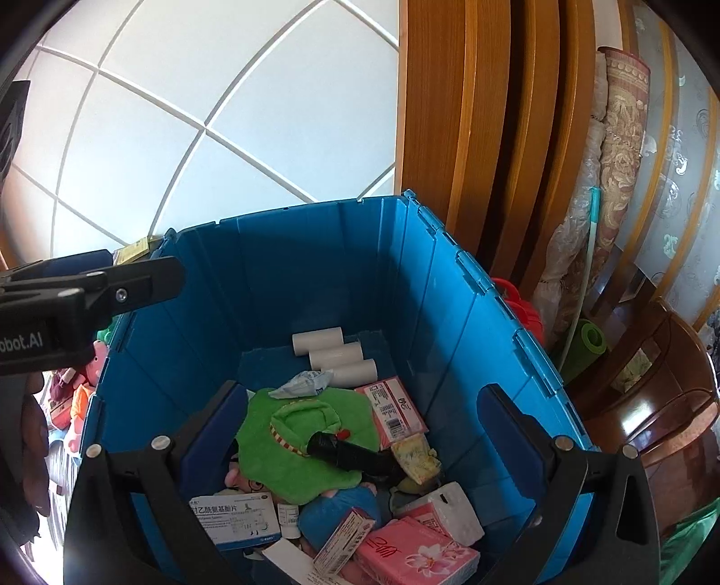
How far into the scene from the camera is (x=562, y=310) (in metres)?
0.851

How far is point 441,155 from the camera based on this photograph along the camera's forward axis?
1.586 ft

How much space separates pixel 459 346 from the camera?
0.980 ft

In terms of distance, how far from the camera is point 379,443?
1.218 feet

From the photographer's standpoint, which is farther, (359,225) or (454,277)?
(359,225)

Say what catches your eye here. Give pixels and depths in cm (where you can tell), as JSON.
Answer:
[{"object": "wooden chair", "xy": [666, 383]}, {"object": "green plush", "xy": [297, 446], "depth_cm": 32.0}, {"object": "blue plastic crate", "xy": [450, 293], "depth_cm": 30.7}, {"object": "black tube", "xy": [356, 455], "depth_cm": 31.5}]

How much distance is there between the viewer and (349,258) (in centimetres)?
46.4

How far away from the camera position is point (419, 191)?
539mm

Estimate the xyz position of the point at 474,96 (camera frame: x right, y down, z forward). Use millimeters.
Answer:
(201, -373, 360)

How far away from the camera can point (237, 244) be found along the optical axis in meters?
0.400

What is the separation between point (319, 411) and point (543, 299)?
0.840 m

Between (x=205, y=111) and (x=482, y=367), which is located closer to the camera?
(x=482, y=367)

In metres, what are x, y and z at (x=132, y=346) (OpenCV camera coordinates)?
(-0.242, 0.043, 0.214)

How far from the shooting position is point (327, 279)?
480 millimetres

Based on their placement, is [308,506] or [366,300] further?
[366,300]

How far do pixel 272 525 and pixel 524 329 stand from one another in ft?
1.176

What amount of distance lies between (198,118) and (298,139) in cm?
23.5

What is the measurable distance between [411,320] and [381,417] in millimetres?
158
